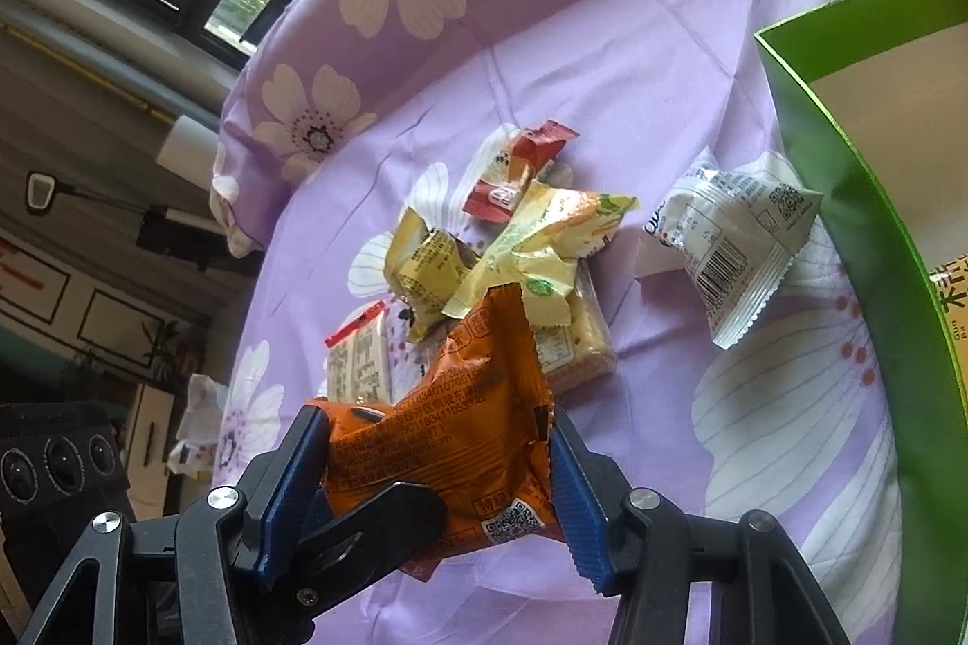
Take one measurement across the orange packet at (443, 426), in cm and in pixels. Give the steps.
Physical size ≈ 5.9 cm
Edge pixels: (329, 446), (552, 408)
Apparent size = √((552 - 329)² + (446 - 408)²) = 226 px
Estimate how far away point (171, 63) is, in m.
0.974
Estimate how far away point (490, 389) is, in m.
0.104
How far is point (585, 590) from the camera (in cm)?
13.9
